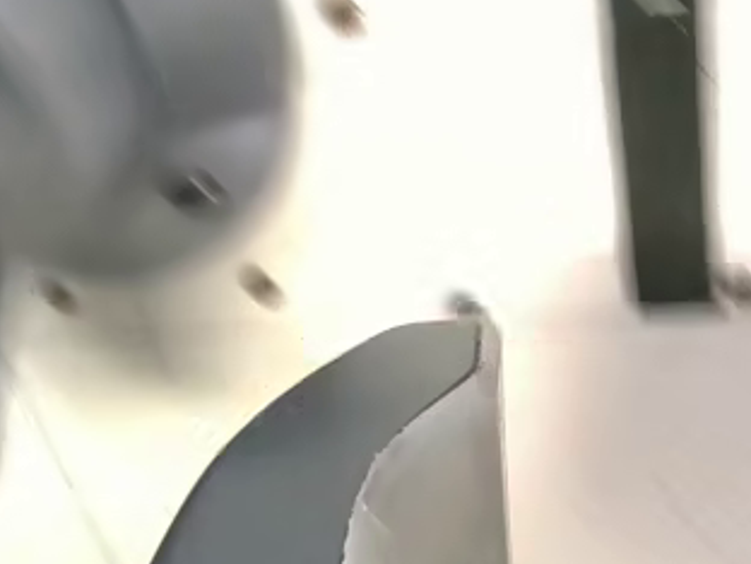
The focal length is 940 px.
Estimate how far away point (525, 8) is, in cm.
18.4
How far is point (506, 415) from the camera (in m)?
0.242
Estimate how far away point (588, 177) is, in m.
0.201
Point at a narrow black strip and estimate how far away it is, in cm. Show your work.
Position in the image: (653, 78)
Edges: (613, 73), (700, 67)
Size in the image = √((700 − 613)² + (73 − 67)²) = 87 px
Physical size ≈ 1.7 cm
Distance = focal length × physical size ÷ size in the image = 940 × 1.7 ÷ 87 = 18.4 cm
